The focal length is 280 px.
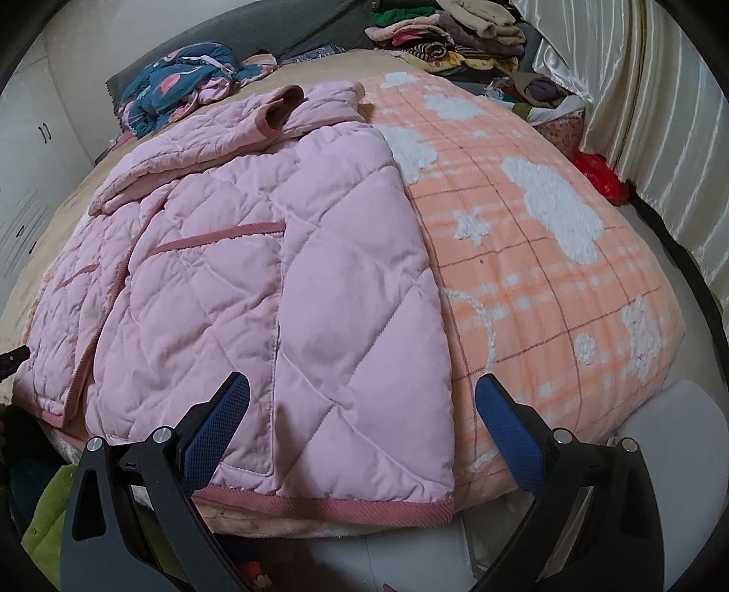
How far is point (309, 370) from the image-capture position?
0.131 metres

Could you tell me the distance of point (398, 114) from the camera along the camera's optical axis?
1.229ft

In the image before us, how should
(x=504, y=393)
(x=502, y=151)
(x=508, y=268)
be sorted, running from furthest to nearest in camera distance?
(x=502, y=151), (x=508, y=268), (x=504, y=393)

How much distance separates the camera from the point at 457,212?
0.214 m

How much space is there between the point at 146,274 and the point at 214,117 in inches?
11.53

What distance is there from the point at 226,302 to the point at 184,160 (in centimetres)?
26.9

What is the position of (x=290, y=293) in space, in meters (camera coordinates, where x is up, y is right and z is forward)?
(0.003, -0.040, 0.154)

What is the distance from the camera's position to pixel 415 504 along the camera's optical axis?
0.094m

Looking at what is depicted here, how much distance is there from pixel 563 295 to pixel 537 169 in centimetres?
17.6

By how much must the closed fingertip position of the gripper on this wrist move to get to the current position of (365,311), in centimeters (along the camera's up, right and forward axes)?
(3.0, 0.0, 0.9)

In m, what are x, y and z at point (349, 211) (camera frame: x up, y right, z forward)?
(0.056, -0.008, 0.176)

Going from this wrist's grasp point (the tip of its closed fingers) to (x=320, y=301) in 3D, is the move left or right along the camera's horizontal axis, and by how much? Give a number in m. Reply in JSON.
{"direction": "left", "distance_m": 0.023}

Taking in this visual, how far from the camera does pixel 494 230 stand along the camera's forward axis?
0.198 m

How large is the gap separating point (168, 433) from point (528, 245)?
239mm

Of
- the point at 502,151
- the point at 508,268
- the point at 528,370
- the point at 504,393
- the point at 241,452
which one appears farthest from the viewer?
the point at 502,151

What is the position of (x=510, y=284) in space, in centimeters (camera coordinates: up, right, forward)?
(0.9, 10.0, 17.0)

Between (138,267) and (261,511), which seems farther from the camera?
(138,267)

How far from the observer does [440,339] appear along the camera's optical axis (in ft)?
0.416

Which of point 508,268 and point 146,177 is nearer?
point 508,268

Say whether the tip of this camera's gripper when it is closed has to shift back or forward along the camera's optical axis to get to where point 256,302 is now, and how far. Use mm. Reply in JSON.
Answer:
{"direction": "forward", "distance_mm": 25}

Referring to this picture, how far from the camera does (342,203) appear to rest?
181mm

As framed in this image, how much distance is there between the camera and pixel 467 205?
21.8 centimetres

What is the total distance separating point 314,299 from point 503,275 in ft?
0.414

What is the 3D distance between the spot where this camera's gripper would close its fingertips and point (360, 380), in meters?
0.006

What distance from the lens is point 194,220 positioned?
21.4 cm

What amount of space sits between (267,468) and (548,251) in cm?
23.6

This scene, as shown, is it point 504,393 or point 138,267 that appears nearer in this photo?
point 504,393
